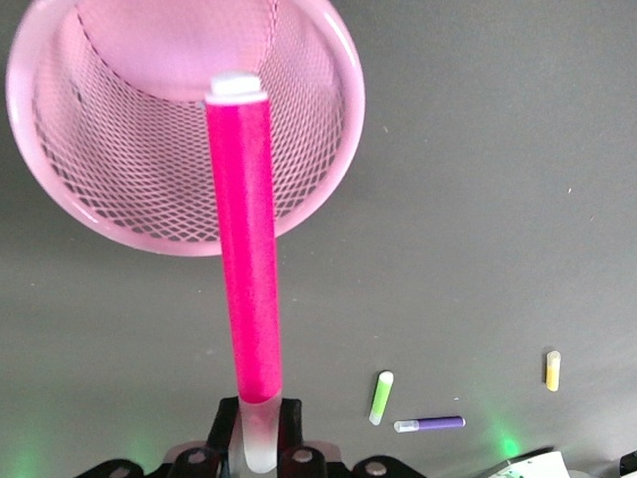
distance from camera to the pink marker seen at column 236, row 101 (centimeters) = 9.1
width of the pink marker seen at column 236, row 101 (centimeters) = 1.4
